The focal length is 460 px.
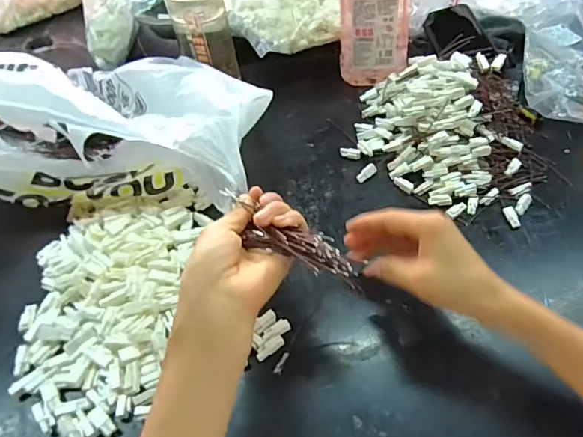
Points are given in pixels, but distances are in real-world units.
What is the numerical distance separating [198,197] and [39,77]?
0.198 metres

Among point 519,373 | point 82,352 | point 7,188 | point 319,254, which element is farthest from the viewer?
point 7,188

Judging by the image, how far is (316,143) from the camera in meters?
0.587

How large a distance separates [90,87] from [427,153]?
0.450m

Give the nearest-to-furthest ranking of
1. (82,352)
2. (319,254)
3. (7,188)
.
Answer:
(319,254)
(82,352)
(7,188)

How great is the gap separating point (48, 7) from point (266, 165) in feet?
1.826

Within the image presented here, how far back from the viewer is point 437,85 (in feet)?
1.727

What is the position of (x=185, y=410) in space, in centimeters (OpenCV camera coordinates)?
(-6.0, 11.4, 30.2)

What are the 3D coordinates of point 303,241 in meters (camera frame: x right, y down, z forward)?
(0.011, 0.016, 0.347)

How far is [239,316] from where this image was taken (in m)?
0.318

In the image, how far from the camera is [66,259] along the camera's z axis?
502mm

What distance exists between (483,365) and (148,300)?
303 mm

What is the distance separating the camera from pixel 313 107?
63.3 centimetres

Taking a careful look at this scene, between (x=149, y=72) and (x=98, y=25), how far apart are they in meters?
0.240

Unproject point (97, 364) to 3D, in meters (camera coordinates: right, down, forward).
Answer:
(-0.156, 0.119, 0.427)

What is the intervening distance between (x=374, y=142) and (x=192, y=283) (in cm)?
31.2

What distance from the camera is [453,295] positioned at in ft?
1.114

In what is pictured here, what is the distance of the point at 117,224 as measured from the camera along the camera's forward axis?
506 millimetres

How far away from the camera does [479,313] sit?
332mm

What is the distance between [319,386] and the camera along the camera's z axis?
0.406m

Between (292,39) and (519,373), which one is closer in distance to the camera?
(519,373)

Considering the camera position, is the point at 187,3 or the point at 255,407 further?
the point at 187,3

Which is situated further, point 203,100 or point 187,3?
point 187,3
